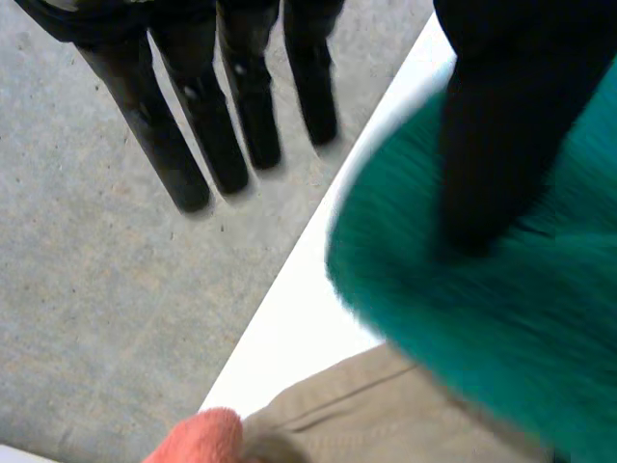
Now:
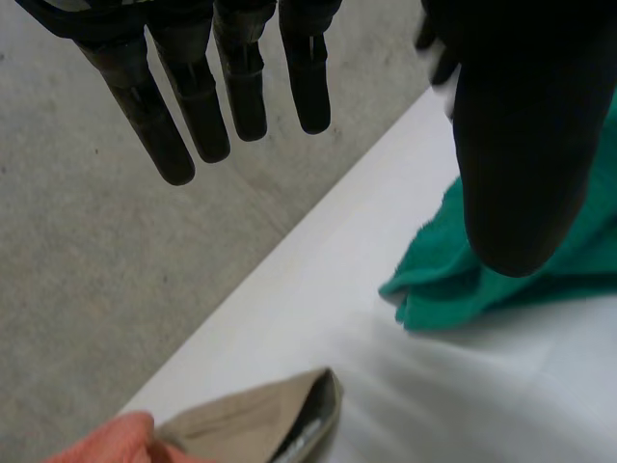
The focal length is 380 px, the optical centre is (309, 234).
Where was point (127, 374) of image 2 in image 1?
[209, 346]
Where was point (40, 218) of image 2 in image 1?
[58, 186]
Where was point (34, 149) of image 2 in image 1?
[23, 102]
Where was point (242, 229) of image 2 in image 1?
[298, 147]
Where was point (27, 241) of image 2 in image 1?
[53, 217]
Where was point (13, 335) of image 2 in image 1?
[73, 326]
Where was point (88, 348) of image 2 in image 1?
[157, 326]
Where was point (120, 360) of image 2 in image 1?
[196, 332]
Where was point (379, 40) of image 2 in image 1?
out of view
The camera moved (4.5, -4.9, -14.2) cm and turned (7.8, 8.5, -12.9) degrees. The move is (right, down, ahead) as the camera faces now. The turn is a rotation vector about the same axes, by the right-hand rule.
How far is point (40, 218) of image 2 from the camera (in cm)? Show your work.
Match in image 1: (58, 186)
Lens distortion: small
With the camera's turn undone = (58, 186) rotated by (-7.8, -8.5, 12.9) degrees = (-12, 168)
Parallax in x = -12 - 40 = -52 px
Pixels from centre = -12 - 309 = -321 px
Depth = (focal length * move right - pixels from centre * move ahead) / parallax = (380 * 4.5 - (-321) * (-14.2)) / (-52) = (1710 - 4558.2) / (-52) = -2848.2 / (-52) = 54.8 cm
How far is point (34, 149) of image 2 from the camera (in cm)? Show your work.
Match in image 1: (23, 102)
Lens distortion: small
With the camera's turn undone = (23, 102) rotated by (-7.8, -8.5, 12.9) degrees = (-22, 74)
Parallax in y = 74 - 149 = -75 px
Pixels from centre = 74 - 234 = -160 px
Depth = (focal length * move down - pixels from centre * move ahead) / parallax = (380 * (-4.9) - (-160) * (-14.2)) / (-75) = (-1862 - 2272) / (-75) = -4134 / (-75) = 55.1 cm
